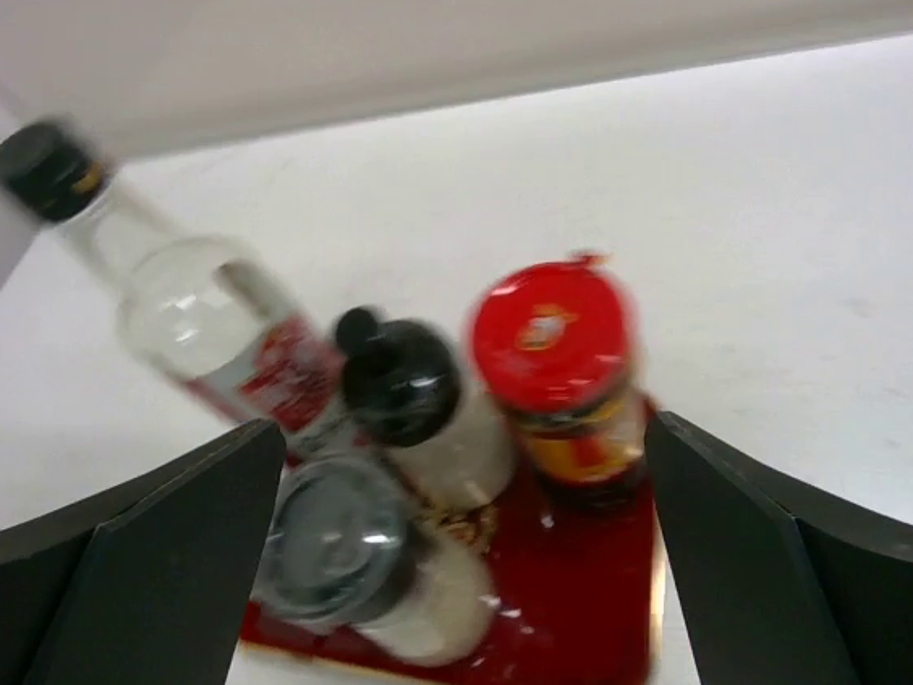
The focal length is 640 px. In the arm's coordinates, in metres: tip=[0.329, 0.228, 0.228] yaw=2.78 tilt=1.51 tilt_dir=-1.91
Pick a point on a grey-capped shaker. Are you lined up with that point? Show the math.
Grey-capped shaker: at (339, 546)
Where the gripper would land if lowered vertically: (605, 626)
Gap right in the picture ≈ -0.076 m
Gap up in the picture ≈ 0.006 m
Picture right, in the arm's axes = (cos(yaw), sin(yaw)) = (cos(2.78), sin(2.78)) = (-0.935, 0.354)
Picture up, in the arm's axes = (-sin(yaw), cos(yaw)) = (-0.354, -0.935)
Move = gap right × picture right + gap up × picture up = -0.076 × (-0.935, 0.354) + 0.006 × (-0.354, -0.935) = (0.069, -0.033) m
Goal = tip + move = (0.329, 0.228) + (0.069, -0.033) = (0.398, 0.195) m
Length of the move = √(0.069² + (-0.033)²) = 0.076 m
Lined up (within 0.02 m)? 0.076 ≥ 0.02, so no
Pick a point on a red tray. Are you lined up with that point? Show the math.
Red tray: at (575, 609)
Where the gripper would land if lowered vertically: (605, 626)
Gap right in the picture ≈ -0.014 m
Gap up in the picture ≈ 0.009 m
Picture right, in the arm's axes = (cos(yaw), sin(yaw)) = (cos(2.78), sin(2.78)) = (-0.935, 0.354)
Picture up, in the arm's axes = (-sin(yaw), cos(yaw)) = (-0.354, -0.935)
Move = gap right × picture right + gap up × picture up = -0.014 × (-0.935, 0.354) + 0.009 × (-0.354, -0.935) = (0.010, -0.013) m
Goal = tip + move = (0.329, 0.228) + (0.010, -0.013) = (0.339, 0.215) m
Length of the move = √(0.010² + (-0.013)²) = 0.016 m
Lined up (within 0.02 m)? 0.016 < 0.02, so yes
